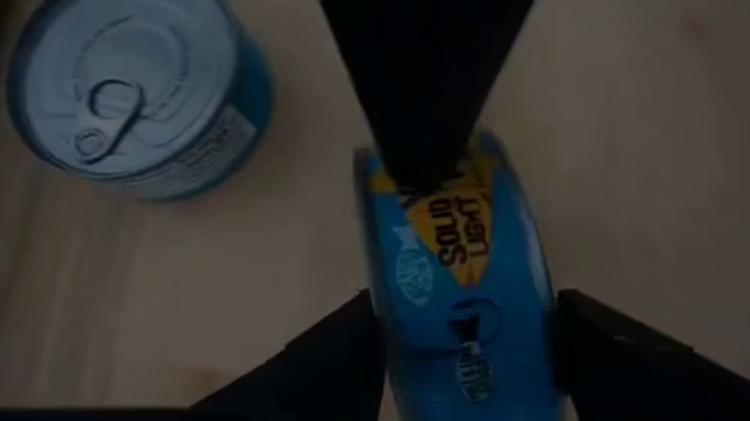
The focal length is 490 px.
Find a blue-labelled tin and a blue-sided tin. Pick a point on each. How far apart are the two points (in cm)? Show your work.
Blue-labelled tin: at (456, 261), depth ≈ 9.2 cm
Blue-sided tin: at (141, 95), depth ≈ 16.9 cm
Offset across the image ≈ 11.9 cm
Depth offset = 16.9 − 9.2 = 7.7 cm
Total distance = √(offset across the image² + depth offset²) = √(11.9² + 7.7²) = 14.2 cm
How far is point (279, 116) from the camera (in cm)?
19.5
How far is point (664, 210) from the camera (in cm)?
17.4
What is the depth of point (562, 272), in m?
0.172
